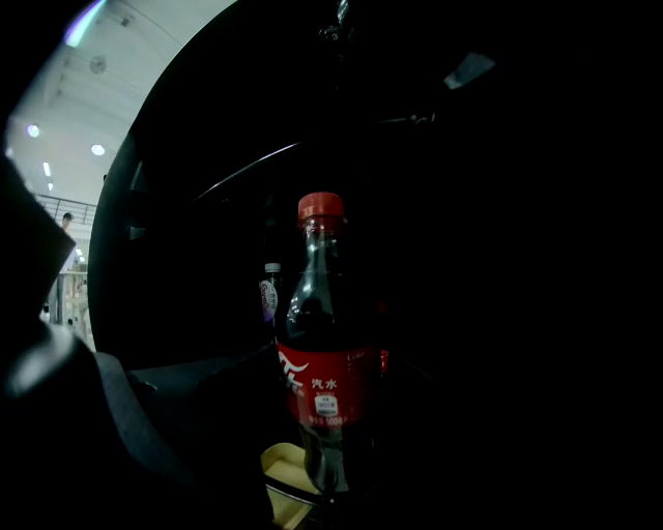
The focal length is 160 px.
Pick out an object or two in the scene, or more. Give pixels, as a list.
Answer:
- yellow tub (285,471)
- cola bottle (323,353)

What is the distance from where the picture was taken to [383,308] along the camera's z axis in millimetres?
202
